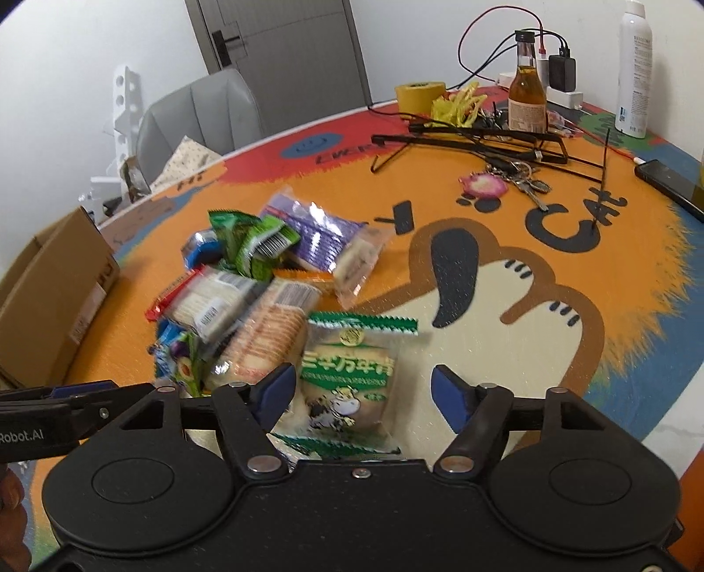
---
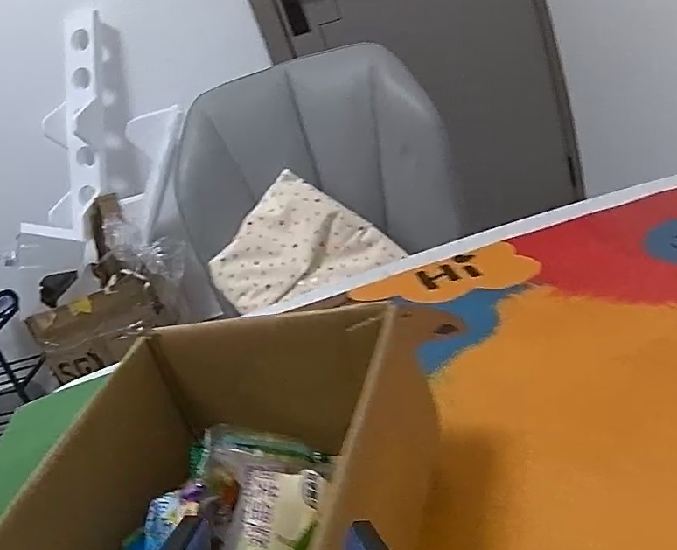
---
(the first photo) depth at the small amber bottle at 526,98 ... 31.9 centimetres
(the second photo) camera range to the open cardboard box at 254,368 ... 37.3 centimetres
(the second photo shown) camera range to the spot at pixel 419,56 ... 198.1 centimetres
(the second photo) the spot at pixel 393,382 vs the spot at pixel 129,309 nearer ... the spot at pixel 393,382
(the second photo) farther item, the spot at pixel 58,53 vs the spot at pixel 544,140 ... the spot at pixel 544,140
